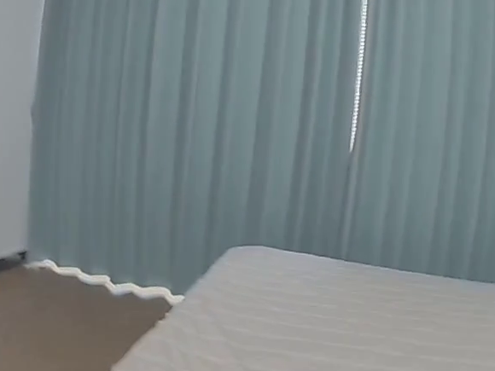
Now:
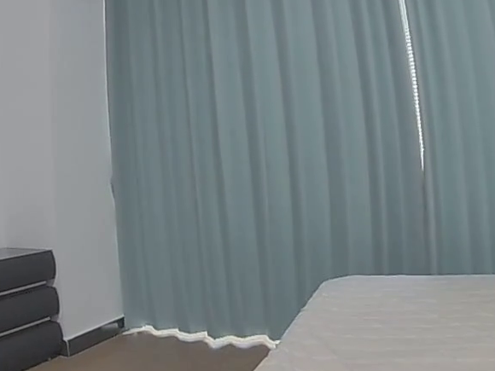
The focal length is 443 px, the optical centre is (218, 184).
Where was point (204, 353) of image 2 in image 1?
[103, 298]
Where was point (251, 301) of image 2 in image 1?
[157, 253]
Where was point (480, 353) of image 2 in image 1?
[371, 359]
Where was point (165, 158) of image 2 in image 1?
[92, 92]
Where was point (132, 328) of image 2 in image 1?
[34, 262]
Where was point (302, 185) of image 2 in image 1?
[227, 145]
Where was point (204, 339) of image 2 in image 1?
[105, 284]
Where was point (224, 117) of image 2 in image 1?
[160, 60]
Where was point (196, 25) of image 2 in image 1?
out of view
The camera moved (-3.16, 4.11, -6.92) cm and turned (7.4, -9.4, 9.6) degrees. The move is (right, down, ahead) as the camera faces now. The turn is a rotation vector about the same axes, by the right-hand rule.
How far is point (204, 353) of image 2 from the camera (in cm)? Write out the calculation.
In image 1: (103, 298)
Lens distortion: too large to triangulate
Depth by eye ≈ 210.4 cm
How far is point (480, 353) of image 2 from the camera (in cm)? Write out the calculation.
In image 1: (371, 359)
Lens distortion: too large to triangulate
Depth by eye ≈ 78.8 cm
